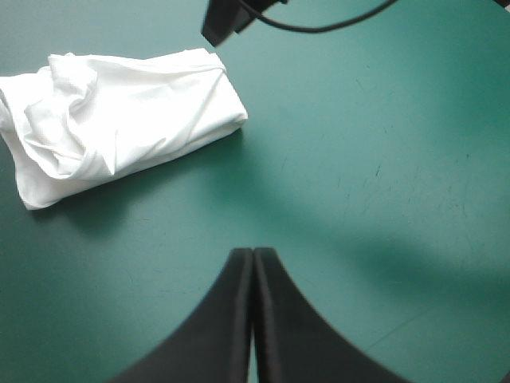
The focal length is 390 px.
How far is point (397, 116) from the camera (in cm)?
52.8
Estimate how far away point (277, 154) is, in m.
0.471
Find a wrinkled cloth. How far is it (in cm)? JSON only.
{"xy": [88, 121], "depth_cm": 39.5}
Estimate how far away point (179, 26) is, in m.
0.568
